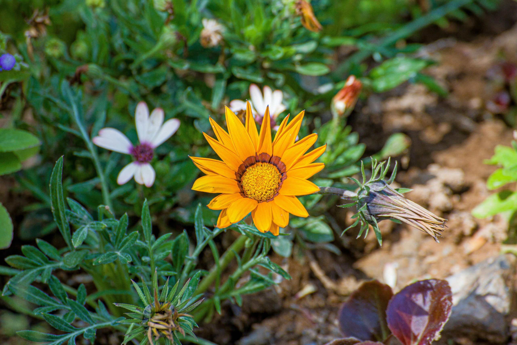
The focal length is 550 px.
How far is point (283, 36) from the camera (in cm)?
41.9
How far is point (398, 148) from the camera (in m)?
0.443
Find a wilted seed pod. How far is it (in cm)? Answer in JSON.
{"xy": [396, 209], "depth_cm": 26.7}
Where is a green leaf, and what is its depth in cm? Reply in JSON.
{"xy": [59, 202], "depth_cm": 29.6}
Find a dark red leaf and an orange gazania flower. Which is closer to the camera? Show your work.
Dark red leaf: at (366, 312), depth ≈ 34.4 cm
Orange gazania flower: at (259, 171), depth ≈ 28.3 cm
Compare the depths: 28.3 < 34.4
Closer to the camera: orange gazania flower
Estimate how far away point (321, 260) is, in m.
0.425
